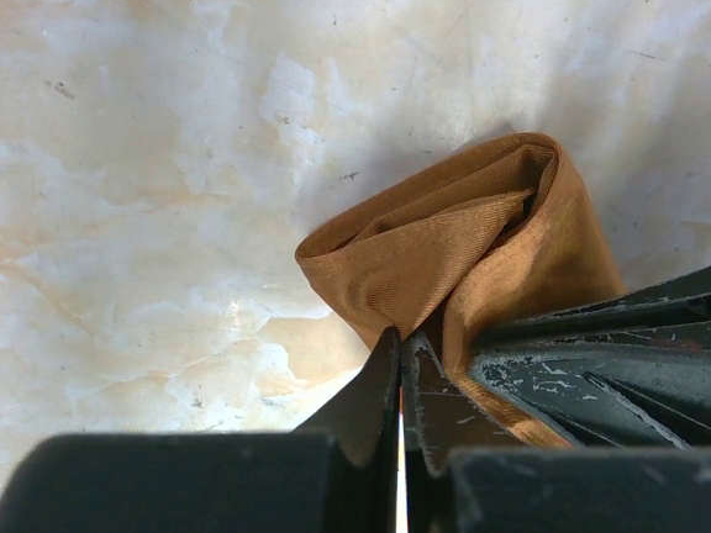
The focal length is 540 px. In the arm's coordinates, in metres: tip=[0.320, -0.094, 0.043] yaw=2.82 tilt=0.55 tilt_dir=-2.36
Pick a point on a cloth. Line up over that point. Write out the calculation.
Cloth: pixel (477, 242)
Going straight down, the gripper lands at: (380, 301)
Gap right in the image: about 0.019 m
Gap up in the image: about 0.029 m
Image right, in the arm's axes = (cos(yaw), sin(yaw)) = (cos(2.82), sin(2.82)) = (-0.949, 0.316)
Image up, in the arm's axes = (-sin(yaw), cos(yaw)) = (-0.316, -0.949)
Move = gap right * image right + gap up * image up = 0.019 * (-0.949, 0.316) + 0.029 * (-0.316, -0.949) = (-0.027, -0.022) m
Target = tip + move = (0.320, -0.094) + (-0.027, -0.022) = (0.293, -0.116) m
Length of the move = sqrt((-0.027)^2 + (-0.022)^2) = 0.035 m
Already lined up (within 0.02 m)? 0.035 >= 0.02, so no
